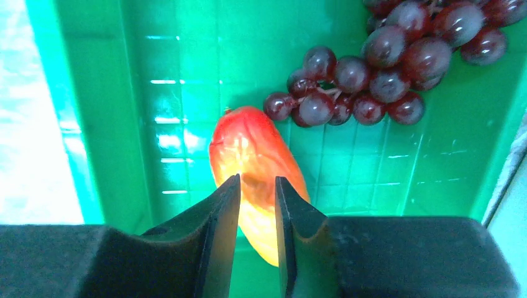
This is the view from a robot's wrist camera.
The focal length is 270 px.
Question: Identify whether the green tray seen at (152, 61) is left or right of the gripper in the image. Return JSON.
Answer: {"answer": "left"}

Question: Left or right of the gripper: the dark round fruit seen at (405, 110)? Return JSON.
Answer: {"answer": "right"}

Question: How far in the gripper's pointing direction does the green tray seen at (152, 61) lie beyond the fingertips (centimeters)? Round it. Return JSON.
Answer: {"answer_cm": 7}

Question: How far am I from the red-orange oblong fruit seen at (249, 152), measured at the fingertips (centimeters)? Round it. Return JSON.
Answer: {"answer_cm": 2}

